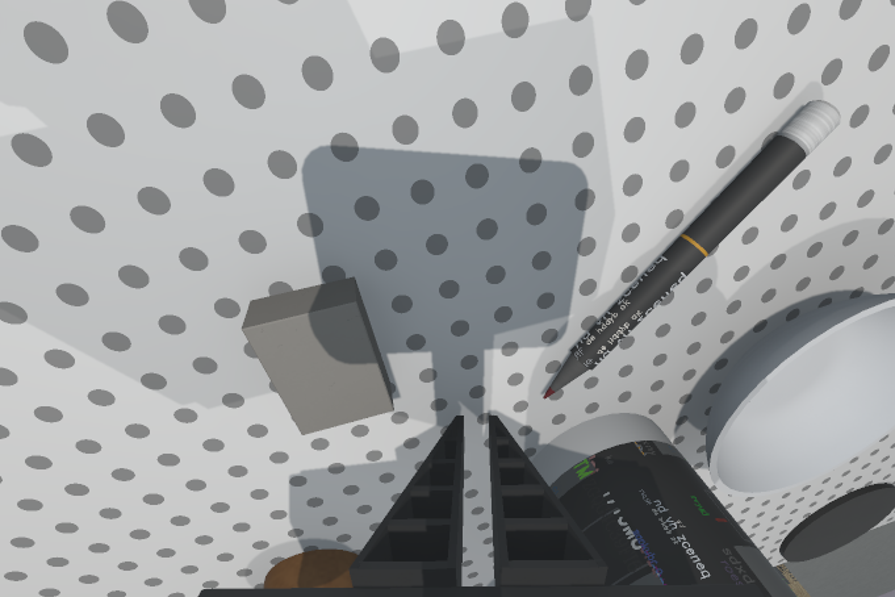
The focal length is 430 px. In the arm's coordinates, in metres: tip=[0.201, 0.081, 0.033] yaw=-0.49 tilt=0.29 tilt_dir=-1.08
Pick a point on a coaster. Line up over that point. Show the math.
Coaster: at (840, 522)
Spot straight below the gripper: (472, 418)
Gap right in the picture ~ 0.263 m
Gap up in the picture ~ -0.170 m
Picture right, in the arm's axes = (cos(yaw), sin(yaw)) = (cos(-0.49), sin(-0.49)) = (0.882, -0.471)
Picture up, in the arm's axes = (-sin(yaw), cos(yaw)) = (0.471, 0.882)
Move = gap right * picture right + gap up * picture up = 0.263 * (0.882, -0.471) + (-0.170) * (0.471, 0.882) = (0.152, -0.274) m
New position = tip + move = (0.201, 0.081) + (0.152, -0.274) = (0.353, -0.193) m
Length of the move = sqrt(0.152**2 + (-0.274)**2) = 0.313 m
Lined up already (within 0.02 m)? 0.313 >= 0.02, so no
